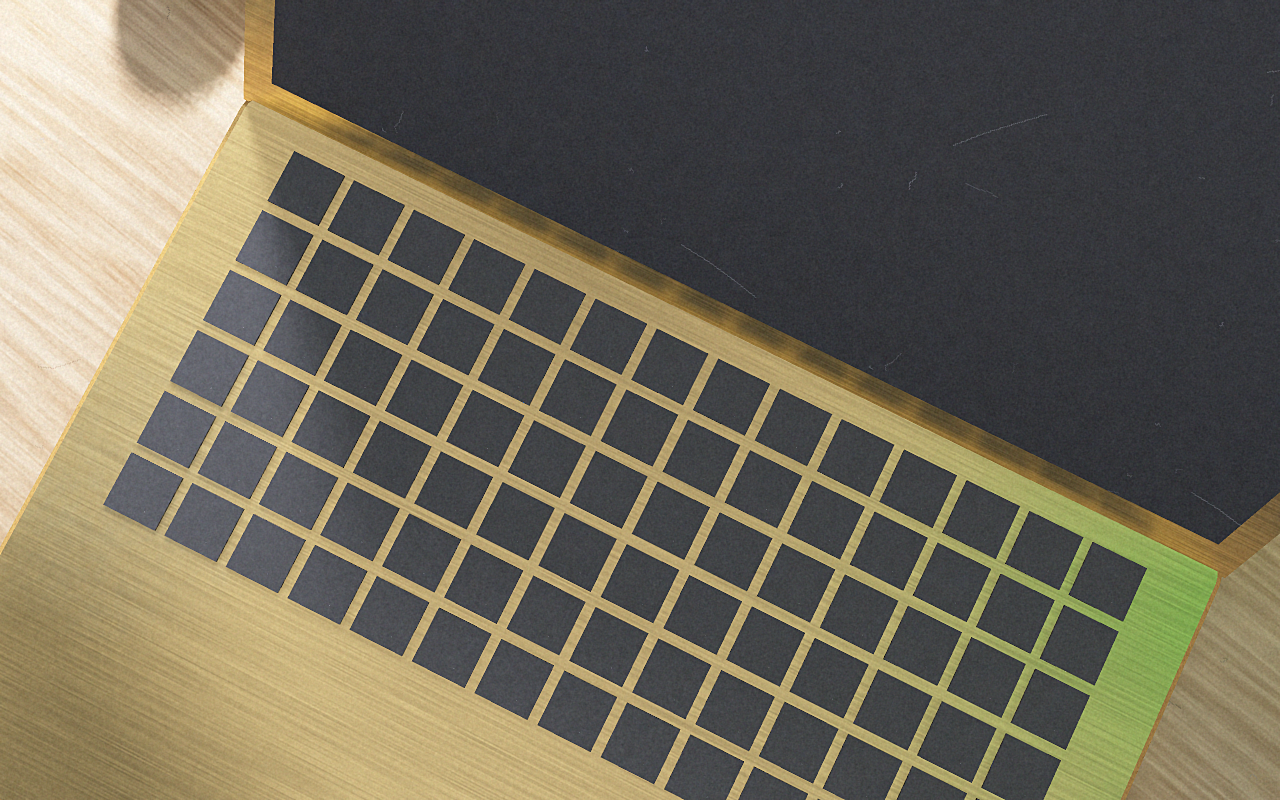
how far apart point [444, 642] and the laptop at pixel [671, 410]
8.8 cm

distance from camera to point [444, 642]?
35.1 cm

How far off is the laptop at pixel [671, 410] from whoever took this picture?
35.9 cm

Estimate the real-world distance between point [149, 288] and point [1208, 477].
28.9 cm

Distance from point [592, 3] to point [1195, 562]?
21.9 cm

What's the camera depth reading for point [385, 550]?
35.4 cm

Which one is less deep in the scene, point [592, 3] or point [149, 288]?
point [592, 3]

